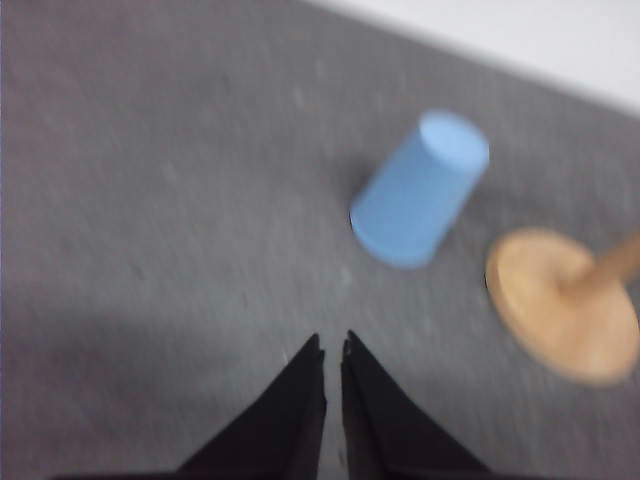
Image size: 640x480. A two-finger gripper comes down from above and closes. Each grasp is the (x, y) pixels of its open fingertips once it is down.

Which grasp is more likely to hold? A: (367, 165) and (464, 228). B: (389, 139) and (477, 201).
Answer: B

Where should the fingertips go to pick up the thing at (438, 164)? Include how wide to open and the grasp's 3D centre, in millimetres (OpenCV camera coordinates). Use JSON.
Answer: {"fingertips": [[385, 145], [477, 203]], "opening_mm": 84, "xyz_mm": [76, -51, 355]}

